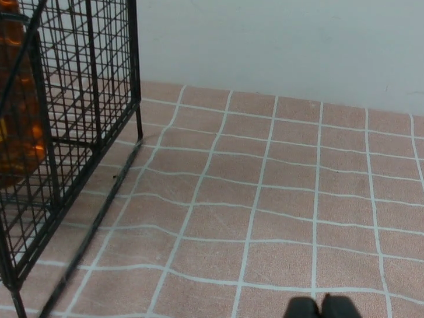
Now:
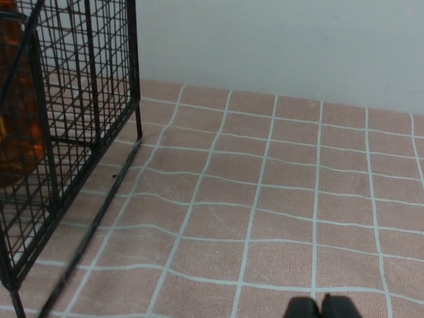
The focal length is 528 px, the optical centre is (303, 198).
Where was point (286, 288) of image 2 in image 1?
[286, 288]
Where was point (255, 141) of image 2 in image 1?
[255, 142]
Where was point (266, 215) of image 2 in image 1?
[266, 216]
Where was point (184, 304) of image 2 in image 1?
[185, 304]
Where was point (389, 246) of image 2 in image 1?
[389, 246]
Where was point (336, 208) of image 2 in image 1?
[336, 209]
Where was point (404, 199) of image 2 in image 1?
[404, 200]
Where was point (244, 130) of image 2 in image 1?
[244, 131]
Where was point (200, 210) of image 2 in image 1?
[200, 210]
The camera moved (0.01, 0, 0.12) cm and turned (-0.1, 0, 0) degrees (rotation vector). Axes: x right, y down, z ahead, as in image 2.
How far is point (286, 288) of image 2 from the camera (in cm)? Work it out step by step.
In image 1: (286, 288)
Lens distortion: small
With the camera's turn undone = (286, 288) rotated by (0.1, 0, 0) degrees = (286, 287)
Shift in y = 287 − 288 = -1 px, too small to triangulate
Depth by eye ≈ 35.0 cm
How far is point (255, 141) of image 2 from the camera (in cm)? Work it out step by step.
In image 1: (255, 142)
Lens distortion: small
With the camera's turn undone = (255, 142) rotated by (0.1, 0, 0) degrees = (255, 141)
Shift in x = 255 − 255 = 0 px, too small to triangulate
Depth by eye ≈ 50.2 cm
